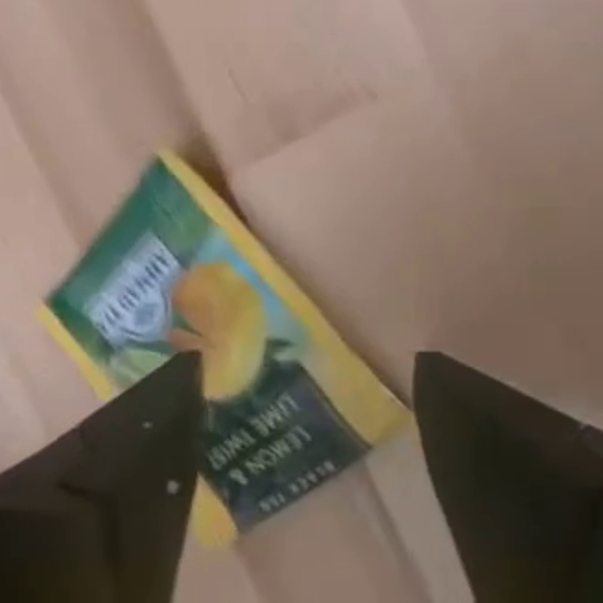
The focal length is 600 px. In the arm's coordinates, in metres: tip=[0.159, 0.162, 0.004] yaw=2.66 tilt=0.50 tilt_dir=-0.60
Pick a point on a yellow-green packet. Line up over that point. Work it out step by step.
Yellow-green packet: at (176, 286)
Spot straight below the gripper: (342, 349)
Error right in the image: about -0.039 m
Error up in the image: about 0.007 m
Image right, in the arm's axes = (cos(yaw), sin(yaw)) = (cos(2.66), sin(2.66)) = (-0.886, 0.463)
Image up, in the arm's axes = (-sin(yaw), cos(yaw)) = (-0.463, -0.886)
Move = error right * image right + error up * image up = -0.039 * (-0.886, 0.463) + 0.007 * (-0.463, -0.886) = (0.031, -0.024) m
Goal = tip + move = (0.159, 0.162) + (0.031, -0.024) = (0.190, 0.138) m
Distance to move = sqrt(0.031^2 + (-0.024)^2) = 0.039 m
Lined up already (within 0.02 m)? 0.039 >= 0.02, so no
